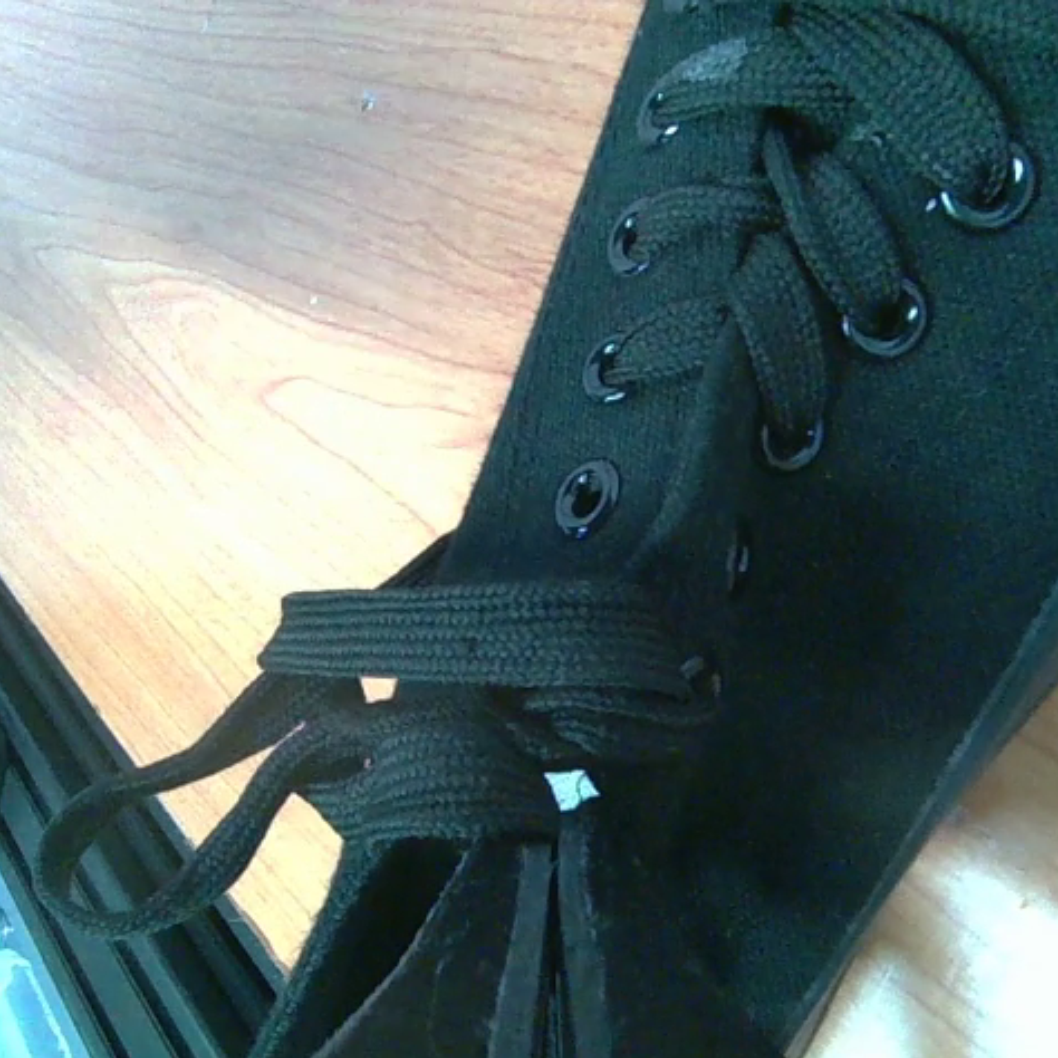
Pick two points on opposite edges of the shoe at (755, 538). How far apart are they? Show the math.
Physical size ≈ 7.3 cm
Endpoints: (521, 368), (1013, 726)
Apparent size = sqrt((1013 - 521)^2 + (726 - 368)^2) = 608 px
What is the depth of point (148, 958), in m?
0.261
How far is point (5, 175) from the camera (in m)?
0.360
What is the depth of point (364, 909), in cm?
10.3
